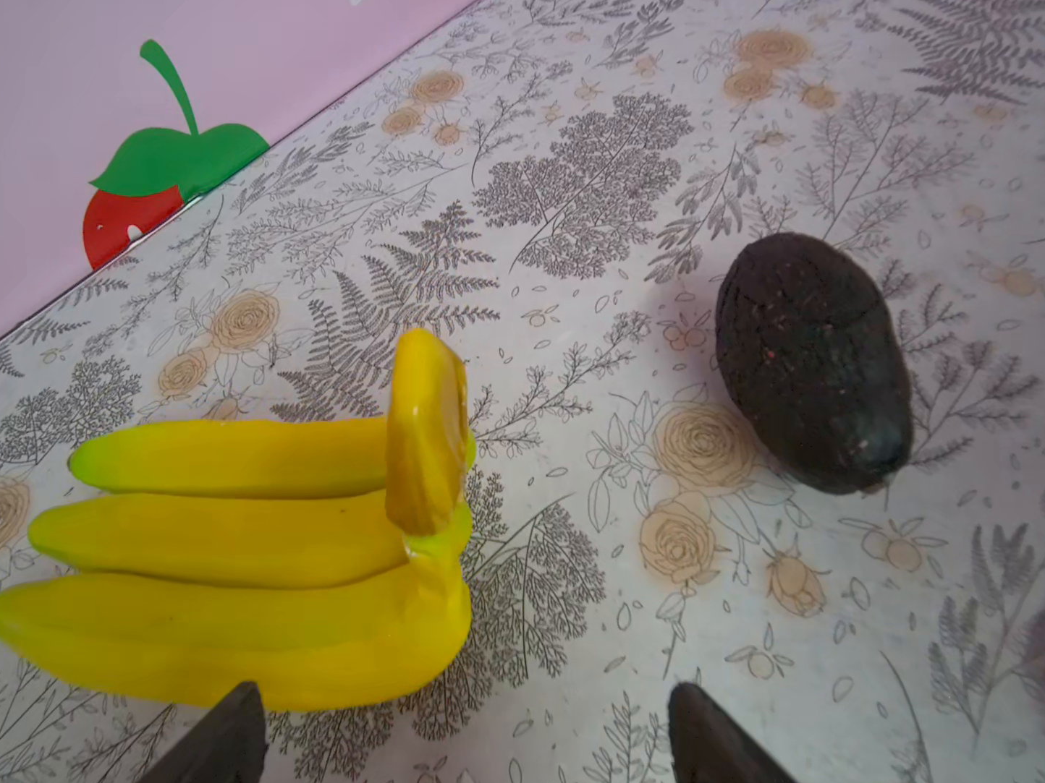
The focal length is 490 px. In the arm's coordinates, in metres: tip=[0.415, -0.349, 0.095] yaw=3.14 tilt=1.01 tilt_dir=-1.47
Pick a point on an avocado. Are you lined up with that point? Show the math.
Avocado: pixel (810, 359)
Where the gripper would land if it went straight down: (516, 705)
Error right in the picture ≈ 0.102 m
Error up in the picture ≈ 0.088 m
Picture right, in the arm's axes = (cos(yaw), sin(yaw)) = (cos(3.14), sin(3.14)) = (-1.000, 0.002)
Picture up, in the arm's axes = (-sin(yaw), cos(yaw)) = (-0.002, -1.000)
Move = error right × picture right + error up × picture up = 0.102 × (-1.000, 0.002) + 0.088 × (-0.002, -1.000) = (-0.102, -0.088) m
Target = tip + move = (0.415, -0.349) + (-0.102, -0.088) = (0.313, -0.437) m
Length of the move = √((-0.102)² + (-0.088)²) = 0.135 m
Lined up (within 0.02 m)? 0.135 ≥ 0.02, so no
